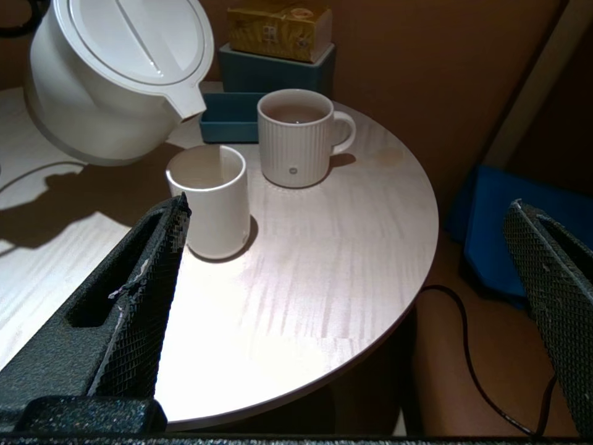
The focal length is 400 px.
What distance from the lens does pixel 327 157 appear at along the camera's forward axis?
1.709ft

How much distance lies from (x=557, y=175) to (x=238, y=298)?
2.463 feet

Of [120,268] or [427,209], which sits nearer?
[120,268]

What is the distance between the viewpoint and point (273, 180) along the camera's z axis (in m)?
0.53

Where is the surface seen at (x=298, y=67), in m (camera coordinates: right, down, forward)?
(0.005, -0.237, 0.606)

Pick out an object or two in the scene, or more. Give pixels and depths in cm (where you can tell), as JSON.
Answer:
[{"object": "teal box", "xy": [273, 68], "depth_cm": 61.8}, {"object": "small handleless cup", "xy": [209, 198], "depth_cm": 37.8}, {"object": "ribbed handled mug", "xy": [299, 135], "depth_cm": 48.2}, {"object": "kettle", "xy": [117, 68]}, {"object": "black cable", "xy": [469, 358]}, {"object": "small teal tray", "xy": [230, 117], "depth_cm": 63.3}]

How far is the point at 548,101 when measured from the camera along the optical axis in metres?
0.72

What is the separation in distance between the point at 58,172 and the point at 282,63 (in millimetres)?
349

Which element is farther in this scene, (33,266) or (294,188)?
(294,188)

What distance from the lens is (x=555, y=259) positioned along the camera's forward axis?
87 mm

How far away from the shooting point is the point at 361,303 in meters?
0.38

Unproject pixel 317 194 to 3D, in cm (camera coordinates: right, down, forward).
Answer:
(2.8, -3.5, 50.9)

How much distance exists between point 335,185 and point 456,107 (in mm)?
408

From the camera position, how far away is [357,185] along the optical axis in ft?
1.71

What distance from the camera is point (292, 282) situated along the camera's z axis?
403 mm

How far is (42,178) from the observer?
1.763ft

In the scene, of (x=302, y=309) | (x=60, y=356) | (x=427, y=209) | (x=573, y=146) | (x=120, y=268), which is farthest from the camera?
(x=573, y=146)

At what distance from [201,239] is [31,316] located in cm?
16.5
